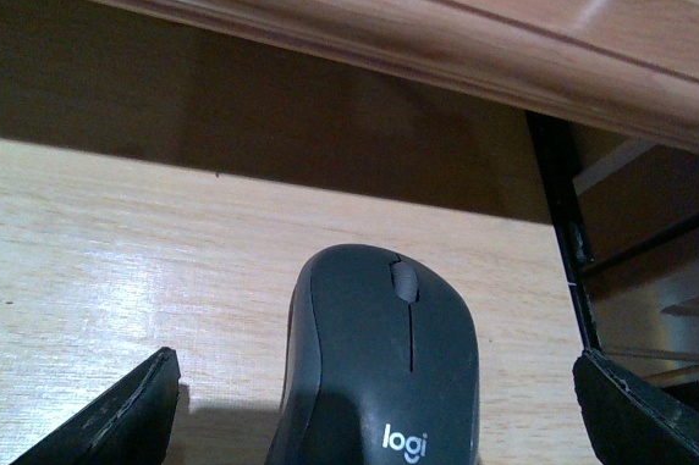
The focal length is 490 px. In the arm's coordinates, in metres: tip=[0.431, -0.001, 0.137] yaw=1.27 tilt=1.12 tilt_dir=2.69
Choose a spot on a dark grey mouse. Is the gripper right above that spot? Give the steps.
Dark grey mouse: pixel (375, 400)
Going straight down, the gripper lands at: (347, 388)
Error right in the image ~ 0.007 m
Error up in the image ~ -0.002 m
Image right, in the arm's axes = (cos(yaw), sin(yaw)) = (cos(1.27), sin(1.27)) = (0.296, 0.955)
Image up, in the arm's axes = (-sin(yaw), cos(yaw)) = (-0.955, 0.296)
Move = error right * image right + error up * image up = 0.007 * (0.296, 0.955) + (-0.002) * (-0.955, 0.296) = (0.004, 0.006) m
Target = tip + move = (0.431, -0.001) + (0.004, 0.006) = (0.435, 0.005) m
Distance to move = sqrt(0.004**2 + 0.006**2) = 0.007 m
Lined up (within 0.02 m)? 0.007 < 0.02, so yes
